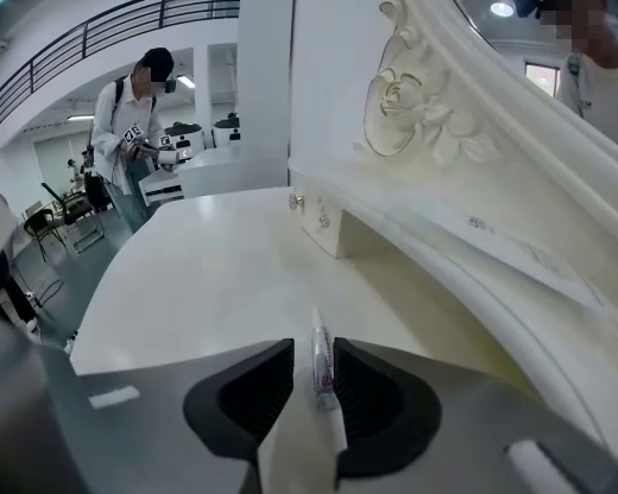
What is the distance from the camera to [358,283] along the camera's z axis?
17.8cm

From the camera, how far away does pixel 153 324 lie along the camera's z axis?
0.408 feet

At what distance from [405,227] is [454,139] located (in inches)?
5.57

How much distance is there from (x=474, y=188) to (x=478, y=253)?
111mm

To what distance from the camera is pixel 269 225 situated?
0.275 meters

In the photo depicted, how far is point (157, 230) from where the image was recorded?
257 mm

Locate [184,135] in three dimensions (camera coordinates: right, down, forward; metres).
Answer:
(-1.392, -1.253, 1.611)

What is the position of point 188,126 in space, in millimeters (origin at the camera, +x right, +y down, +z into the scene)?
(-1388, -1395, 1631)

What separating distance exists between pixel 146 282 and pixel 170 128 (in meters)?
2.325

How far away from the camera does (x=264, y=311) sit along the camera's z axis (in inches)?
5.80

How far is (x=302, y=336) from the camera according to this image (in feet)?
0.426

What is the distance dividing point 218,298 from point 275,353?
0.328ft

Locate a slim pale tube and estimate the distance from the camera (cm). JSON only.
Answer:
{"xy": [320, 371], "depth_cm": 10.2}

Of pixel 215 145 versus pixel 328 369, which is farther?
pixel 215 145

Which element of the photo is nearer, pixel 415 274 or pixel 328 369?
pixel 328 369

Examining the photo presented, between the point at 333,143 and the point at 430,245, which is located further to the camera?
the point at 333,143

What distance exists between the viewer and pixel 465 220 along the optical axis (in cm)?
9.0

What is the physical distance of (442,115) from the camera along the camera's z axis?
0.137 metres
